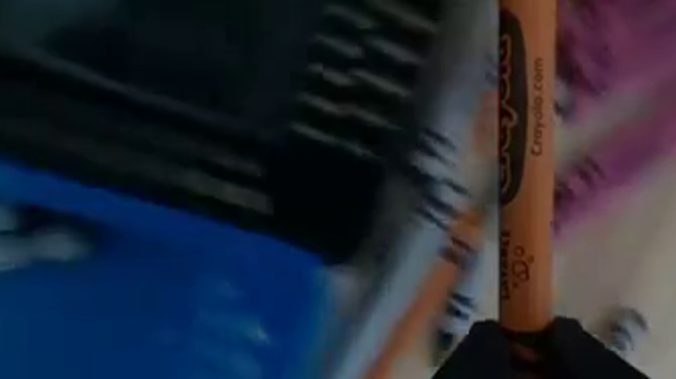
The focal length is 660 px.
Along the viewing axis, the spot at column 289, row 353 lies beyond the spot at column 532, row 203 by 7.6 centimetres.
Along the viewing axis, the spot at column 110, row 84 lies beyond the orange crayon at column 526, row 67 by 5.8 centimetres.
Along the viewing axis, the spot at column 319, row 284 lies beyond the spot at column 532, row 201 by 7.6 centimetres.
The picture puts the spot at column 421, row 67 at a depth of 16.9 centimetres.
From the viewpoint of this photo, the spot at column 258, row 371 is 17.0 centimetres away.
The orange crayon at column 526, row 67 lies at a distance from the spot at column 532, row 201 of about 2.0 centimetres.
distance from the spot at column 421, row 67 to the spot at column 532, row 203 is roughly 8.1 centimetres
